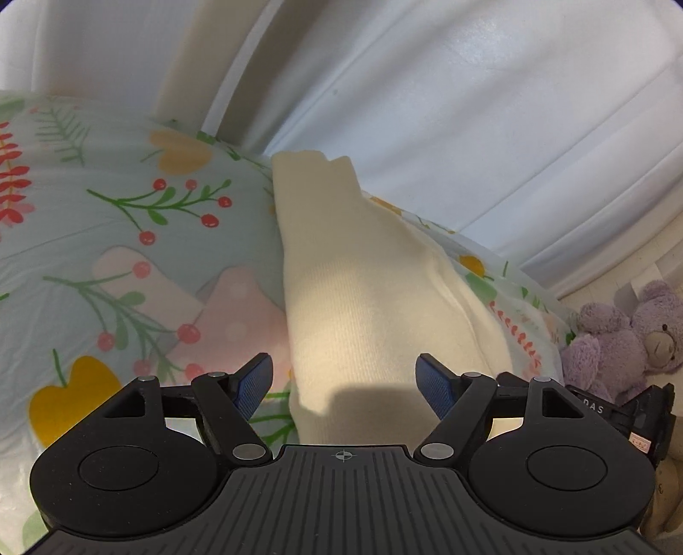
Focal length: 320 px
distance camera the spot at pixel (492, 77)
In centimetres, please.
Maybe 27.1 centimeters.
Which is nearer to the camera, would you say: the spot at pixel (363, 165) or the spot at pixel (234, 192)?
The spot at pixel (234, 192), it seems.
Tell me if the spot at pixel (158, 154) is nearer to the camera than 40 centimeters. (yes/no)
Yes
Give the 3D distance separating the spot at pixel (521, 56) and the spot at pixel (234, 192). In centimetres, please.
approx 33.1 centimeters
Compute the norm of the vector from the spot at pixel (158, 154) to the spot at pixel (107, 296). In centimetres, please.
Approximately 13.0 centimeters.
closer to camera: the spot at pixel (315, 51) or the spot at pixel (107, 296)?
Looks like the spot at pixel (107, 296).
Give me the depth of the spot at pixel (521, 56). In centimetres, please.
I'd say 24.1 centimeters.
